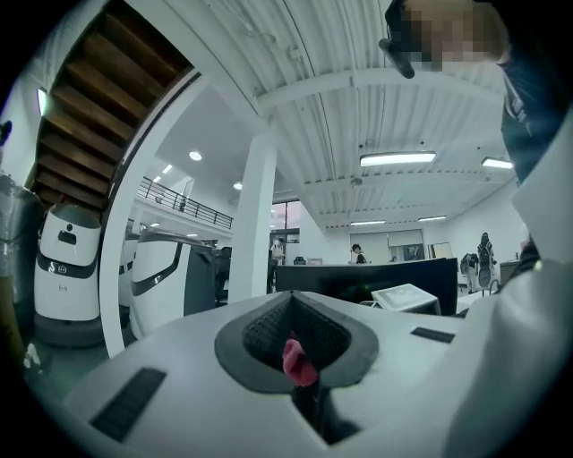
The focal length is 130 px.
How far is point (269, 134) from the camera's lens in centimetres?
138.0

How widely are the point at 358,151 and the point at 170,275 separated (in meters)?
2.784

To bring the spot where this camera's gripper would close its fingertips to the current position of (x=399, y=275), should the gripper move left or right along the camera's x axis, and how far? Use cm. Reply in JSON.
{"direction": "right", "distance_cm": 19.0}

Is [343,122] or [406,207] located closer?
[343,122]

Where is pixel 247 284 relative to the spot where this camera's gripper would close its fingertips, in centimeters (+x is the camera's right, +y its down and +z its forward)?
(-33.1, 40.2, 85.3)

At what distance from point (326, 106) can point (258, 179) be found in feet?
4.019

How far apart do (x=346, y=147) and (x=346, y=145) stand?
50mm

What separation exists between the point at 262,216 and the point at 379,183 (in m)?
2.502

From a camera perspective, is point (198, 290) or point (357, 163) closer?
point (198, 290)

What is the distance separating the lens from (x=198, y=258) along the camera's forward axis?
1.001 m

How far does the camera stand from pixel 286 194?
21.351 ft

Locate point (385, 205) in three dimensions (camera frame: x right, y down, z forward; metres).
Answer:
(2.981, -0.640, 3.674)

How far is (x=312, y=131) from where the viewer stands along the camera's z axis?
1.648 meters

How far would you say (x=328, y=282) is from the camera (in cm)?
23.6

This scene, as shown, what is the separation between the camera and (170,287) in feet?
2.464

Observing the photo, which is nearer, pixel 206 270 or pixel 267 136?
pixel 206 270

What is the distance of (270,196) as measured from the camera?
1.320m

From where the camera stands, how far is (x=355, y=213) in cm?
433.4

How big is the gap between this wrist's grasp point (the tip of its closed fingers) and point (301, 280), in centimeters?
15.3

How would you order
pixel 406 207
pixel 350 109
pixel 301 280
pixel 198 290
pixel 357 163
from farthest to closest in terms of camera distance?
pixel 406 207
pixel 357 163
pixel 350 109
pixel 198 290
pixel 301 280

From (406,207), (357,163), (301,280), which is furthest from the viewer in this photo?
(406,207)

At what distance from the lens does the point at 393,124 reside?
1298 millimetres

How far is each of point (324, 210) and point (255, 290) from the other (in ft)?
12.550

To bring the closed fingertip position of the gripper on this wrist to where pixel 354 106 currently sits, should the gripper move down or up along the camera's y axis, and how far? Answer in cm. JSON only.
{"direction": "up", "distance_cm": 147.2}

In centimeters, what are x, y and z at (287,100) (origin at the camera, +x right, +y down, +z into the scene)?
(-1.9, -128.8, 108.9)

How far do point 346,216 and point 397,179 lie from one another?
2365 mm

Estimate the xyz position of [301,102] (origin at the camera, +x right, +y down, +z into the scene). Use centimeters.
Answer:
(13.4, -143.5, 123.8)
